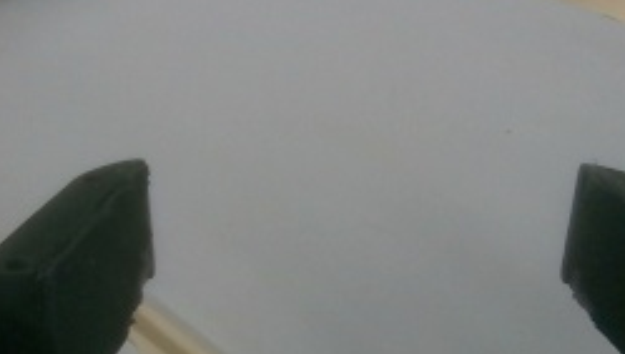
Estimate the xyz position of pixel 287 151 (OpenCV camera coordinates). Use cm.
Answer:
(-1.2, -1.2, 25.7)

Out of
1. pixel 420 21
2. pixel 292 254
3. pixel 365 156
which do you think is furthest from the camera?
pixel 420 21

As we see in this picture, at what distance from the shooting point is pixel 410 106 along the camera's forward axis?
10.92 inches

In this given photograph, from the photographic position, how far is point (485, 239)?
8.83 inches

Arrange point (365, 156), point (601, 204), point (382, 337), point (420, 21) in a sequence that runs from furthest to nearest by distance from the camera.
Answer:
1. point (420, 21)
2. point (365, 156)
3. point (382, 337)
4. point (601, 204)

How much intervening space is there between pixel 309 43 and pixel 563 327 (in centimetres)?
19.7

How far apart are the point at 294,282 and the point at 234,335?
1.18 inches

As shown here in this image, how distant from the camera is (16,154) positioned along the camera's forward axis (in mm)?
256

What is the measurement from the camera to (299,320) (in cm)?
20.2

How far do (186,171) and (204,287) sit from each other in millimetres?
61

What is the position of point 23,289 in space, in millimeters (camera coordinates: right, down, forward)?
(-33, 13, 63)

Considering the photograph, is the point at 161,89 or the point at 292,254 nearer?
the point at 292,254

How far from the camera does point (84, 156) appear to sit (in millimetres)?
255

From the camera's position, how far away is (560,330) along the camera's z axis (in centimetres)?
19.8

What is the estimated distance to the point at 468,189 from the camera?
9.51 inches

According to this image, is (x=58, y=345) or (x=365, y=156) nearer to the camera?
(x=58, y=345)

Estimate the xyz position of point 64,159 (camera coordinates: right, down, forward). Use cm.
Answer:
(-11.6, -0.8, 25.4)

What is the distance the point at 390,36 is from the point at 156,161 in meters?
0.154

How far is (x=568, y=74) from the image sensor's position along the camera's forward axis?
29.5 centimetres

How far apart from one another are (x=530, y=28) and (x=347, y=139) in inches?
5.78

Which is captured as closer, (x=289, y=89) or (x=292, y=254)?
(x=292, y=254)

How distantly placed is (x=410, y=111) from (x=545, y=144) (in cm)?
6.6

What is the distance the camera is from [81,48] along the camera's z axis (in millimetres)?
310
